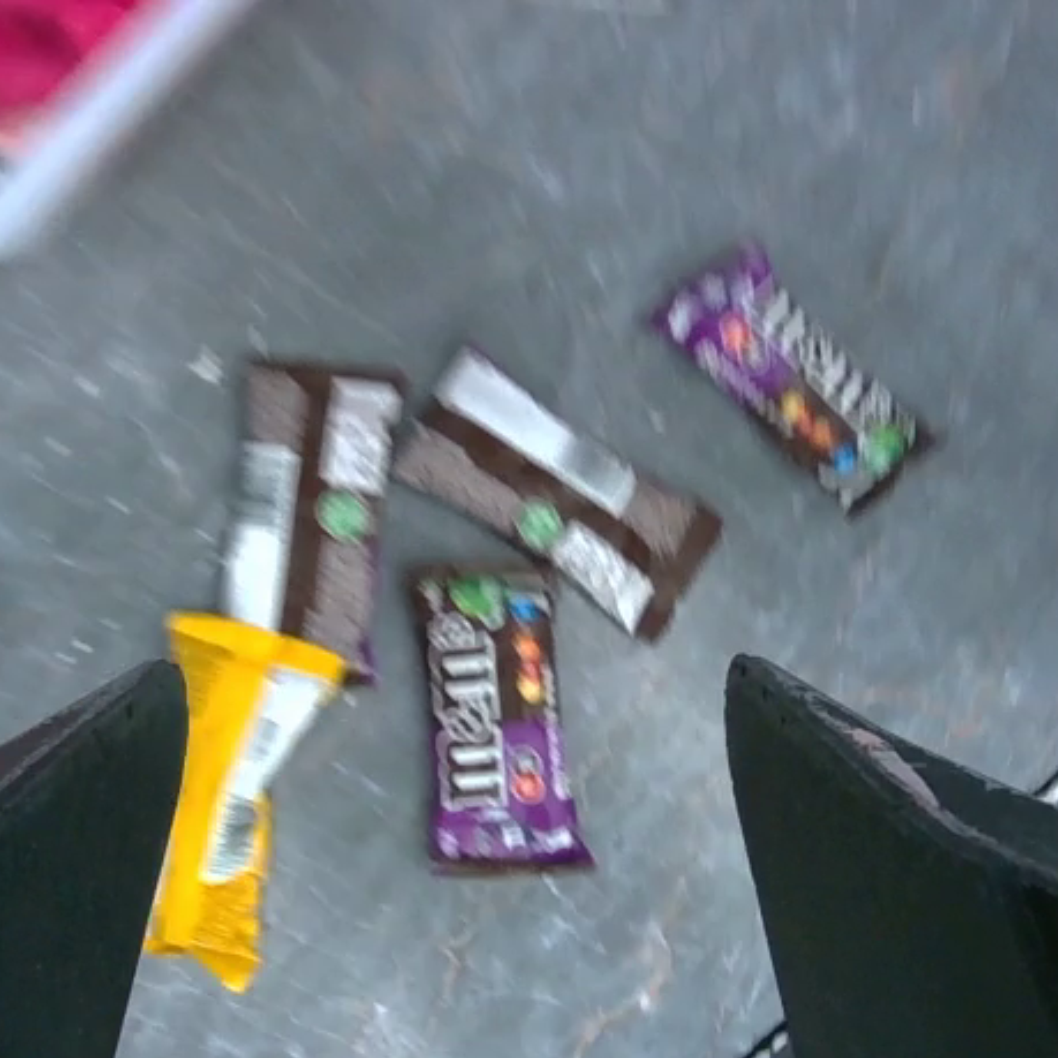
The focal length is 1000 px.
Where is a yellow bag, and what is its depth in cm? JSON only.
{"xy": [233, 787], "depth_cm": 34.9}
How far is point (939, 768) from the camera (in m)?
0.10
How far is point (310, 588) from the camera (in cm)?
37.4
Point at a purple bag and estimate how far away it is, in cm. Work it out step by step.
Location: (499, 722)
Opposite edges: (490, 572), (511, 867)
Size in pixels = √((511 - 490)² + (867 - 572)²) = 296 px
Real size ≈ 11.3 cm
Distance = focal length · real size / size in pixels = 1000 · 11.3 / 296 = 38.2 cm
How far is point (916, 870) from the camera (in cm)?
8.6
